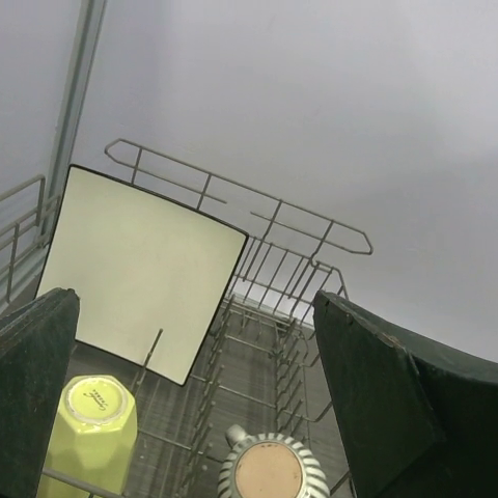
**Does the end effector need a leftward or rightward shift to align with the yellow cup?**
Should be left.

**I need the approach-axis distance from the fingertips to the yellow cup.**
Around 0.7 cm forward.

